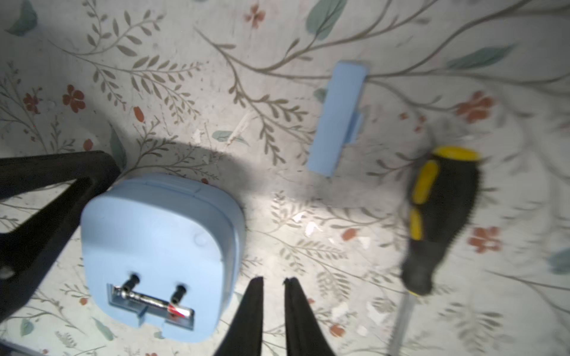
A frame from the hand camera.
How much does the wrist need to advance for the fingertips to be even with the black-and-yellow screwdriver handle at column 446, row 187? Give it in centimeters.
~2.4 cm
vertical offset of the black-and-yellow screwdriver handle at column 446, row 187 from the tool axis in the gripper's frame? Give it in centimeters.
3.8 cm up
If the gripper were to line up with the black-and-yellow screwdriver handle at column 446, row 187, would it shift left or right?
right
